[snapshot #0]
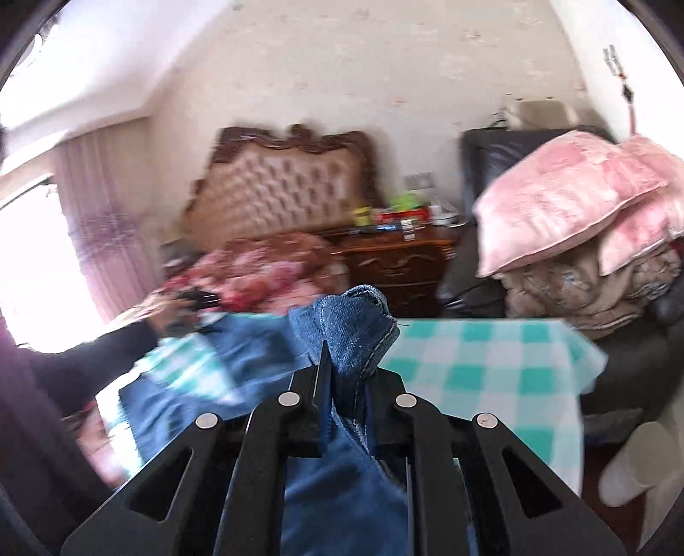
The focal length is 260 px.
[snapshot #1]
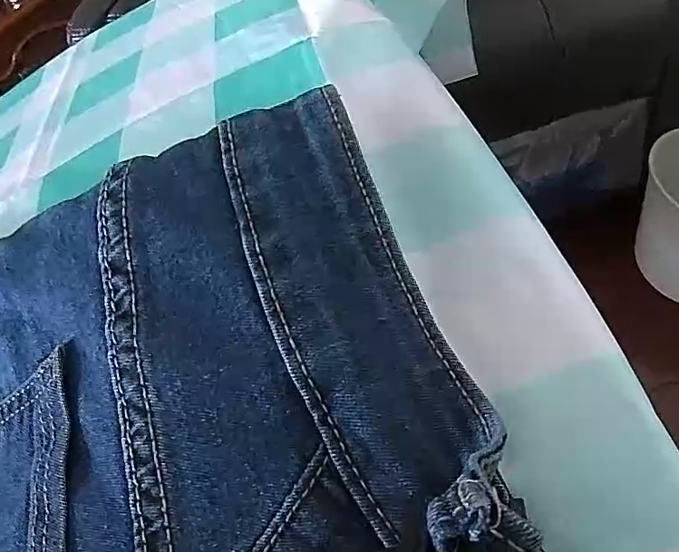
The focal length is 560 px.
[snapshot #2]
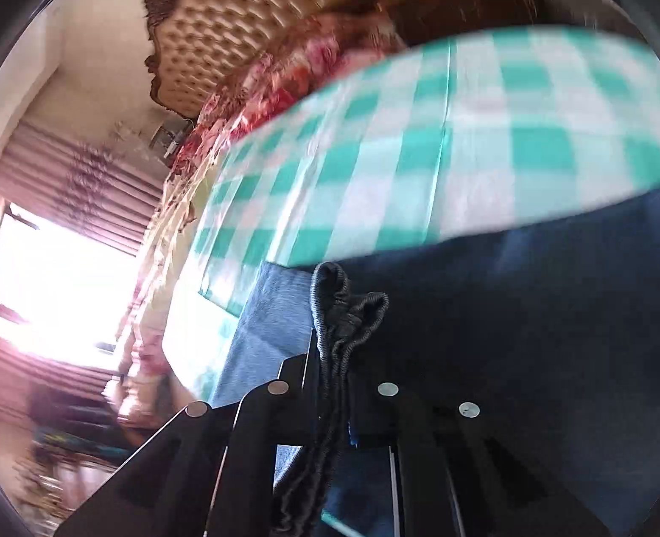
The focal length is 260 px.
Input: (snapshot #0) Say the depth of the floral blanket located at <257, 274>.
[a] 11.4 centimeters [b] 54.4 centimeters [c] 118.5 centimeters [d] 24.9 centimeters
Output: c
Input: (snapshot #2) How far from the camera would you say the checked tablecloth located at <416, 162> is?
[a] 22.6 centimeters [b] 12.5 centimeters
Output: a
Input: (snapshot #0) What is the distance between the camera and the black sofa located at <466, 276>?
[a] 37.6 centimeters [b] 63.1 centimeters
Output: b
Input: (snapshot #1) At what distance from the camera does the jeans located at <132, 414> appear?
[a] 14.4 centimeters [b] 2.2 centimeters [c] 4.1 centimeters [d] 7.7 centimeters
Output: a
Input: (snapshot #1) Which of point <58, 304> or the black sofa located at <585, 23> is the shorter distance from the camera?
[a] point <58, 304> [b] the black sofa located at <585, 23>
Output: a
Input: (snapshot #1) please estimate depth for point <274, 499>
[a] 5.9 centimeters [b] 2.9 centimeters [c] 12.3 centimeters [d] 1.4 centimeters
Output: c
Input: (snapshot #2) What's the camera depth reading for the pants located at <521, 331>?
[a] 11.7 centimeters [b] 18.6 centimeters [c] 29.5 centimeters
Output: a
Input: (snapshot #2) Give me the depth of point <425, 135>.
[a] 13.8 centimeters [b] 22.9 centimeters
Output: b
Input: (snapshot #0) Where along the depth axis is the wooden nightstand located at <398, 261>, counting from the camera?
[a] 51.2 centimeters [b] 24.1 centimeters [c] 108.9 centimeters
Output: c
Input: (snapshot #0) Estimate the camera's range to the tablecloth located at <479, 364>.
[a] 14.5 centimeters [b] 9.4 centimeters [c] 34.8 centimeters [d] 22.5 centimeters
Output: c
